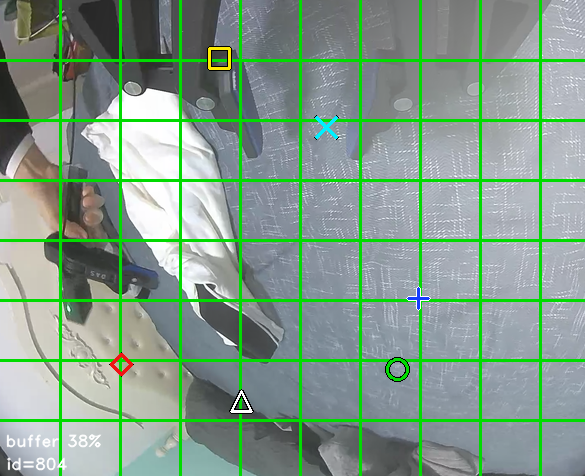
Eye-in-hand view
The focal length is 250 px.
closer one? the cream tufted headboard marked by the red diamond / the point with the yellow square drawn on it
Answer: The point with the yellow square drawn on it.
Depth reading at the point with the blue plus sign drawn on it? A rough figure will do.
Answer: Around 175 millimetres.
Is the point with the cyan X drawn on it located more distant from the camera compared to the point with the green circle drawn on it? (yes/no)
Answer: No.
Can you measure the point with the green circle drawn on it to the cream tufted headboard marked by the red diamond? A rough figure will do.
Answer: Around 1302 millimetres.
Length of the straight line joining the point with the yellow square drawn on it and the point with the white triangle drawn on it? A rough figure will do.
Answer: Around 1229 millimetres.
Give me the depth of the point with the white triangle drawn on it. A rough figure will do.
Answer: Around 972 millimetres.
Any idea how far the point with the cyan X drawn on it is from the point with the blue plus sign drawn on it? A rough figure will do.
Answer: Around 142 millimetres.
